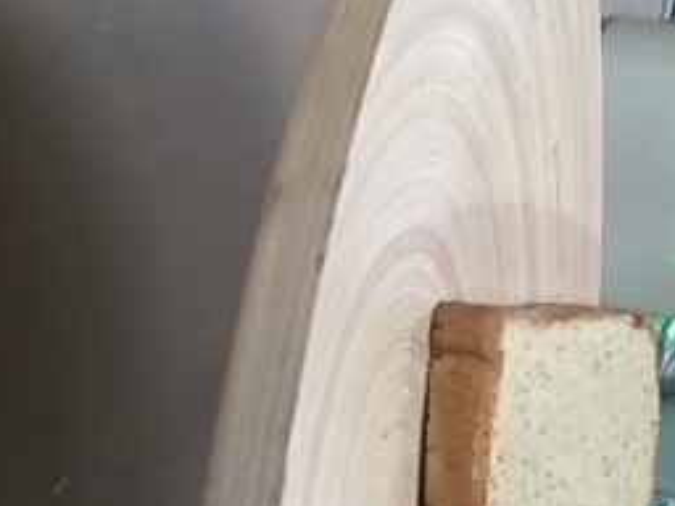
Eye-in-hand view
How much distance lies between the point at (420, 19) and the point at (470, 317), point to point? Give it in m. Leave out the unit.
0.067
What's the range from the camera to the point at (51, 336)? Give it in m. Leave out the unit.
0.277
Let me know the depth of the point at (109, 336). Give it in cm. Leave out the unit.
30.5
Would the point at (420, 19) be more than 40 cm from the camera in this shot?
No.
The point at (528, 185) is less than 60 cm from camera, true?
Yes.
